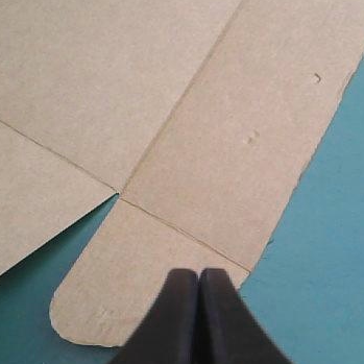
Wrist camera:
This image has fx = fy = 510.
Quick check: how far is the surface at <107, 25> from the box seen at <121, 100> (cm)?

6.0cm

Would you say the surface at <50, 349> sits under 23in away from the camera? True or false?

true

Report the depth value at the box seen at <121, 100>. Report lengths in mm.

345mm

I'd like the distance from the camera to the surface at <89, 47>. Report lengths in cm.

35.7cm

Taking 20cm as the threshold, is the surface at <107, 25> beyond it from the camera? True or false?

true

